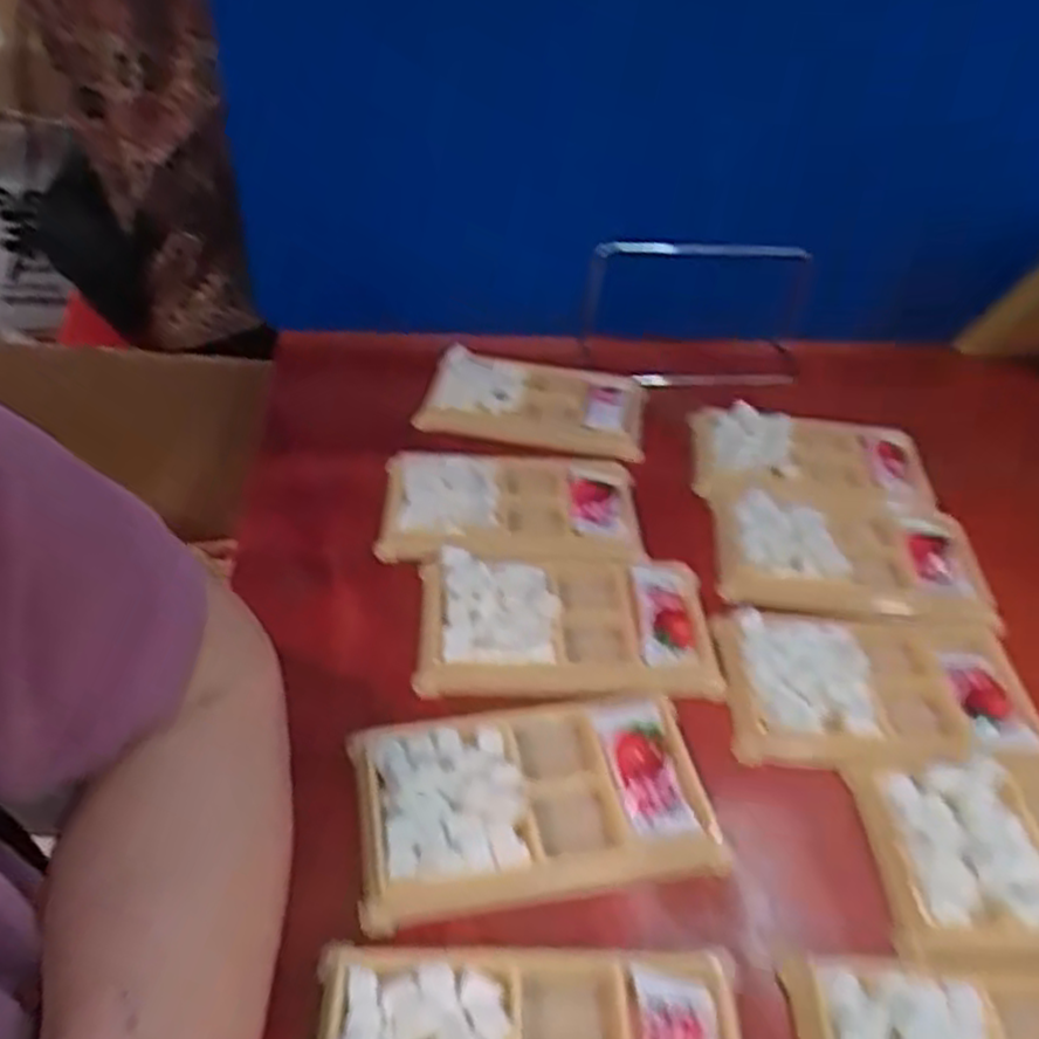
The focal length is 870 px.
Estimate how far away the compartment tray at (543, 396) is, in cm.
55.1
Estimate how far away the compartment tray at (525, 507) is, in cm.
47.1
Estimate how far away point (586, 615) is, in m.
0.397
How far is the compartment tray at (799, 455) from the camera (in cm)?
53.1
